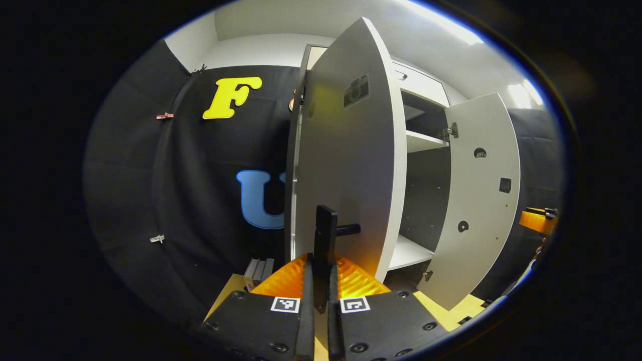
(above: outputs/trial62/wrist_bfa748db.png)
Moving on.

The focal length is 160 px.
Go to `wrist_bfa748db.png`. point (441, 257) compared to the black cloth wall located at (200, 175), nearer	Point (441, 257)
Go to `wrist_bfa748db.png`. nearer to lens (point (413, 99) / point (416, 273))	Point (413, 99)
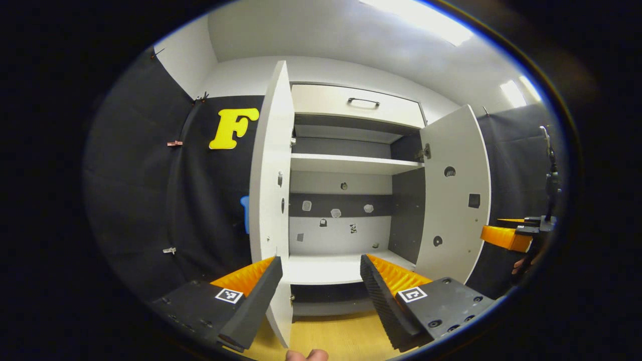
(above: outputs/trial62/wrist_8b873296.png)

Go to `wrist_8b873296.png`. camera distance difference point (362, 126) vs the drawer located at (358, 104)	7.4 cm
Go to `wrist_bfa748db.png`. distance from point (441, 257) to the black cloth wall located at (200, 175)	106.6 cm
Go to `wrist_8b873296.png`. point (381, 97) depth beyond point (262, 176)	26.6 cm
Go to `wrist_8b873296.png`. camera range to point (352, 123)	50.1 cm
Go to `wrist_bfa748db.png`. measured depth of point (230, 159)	64.2 cm
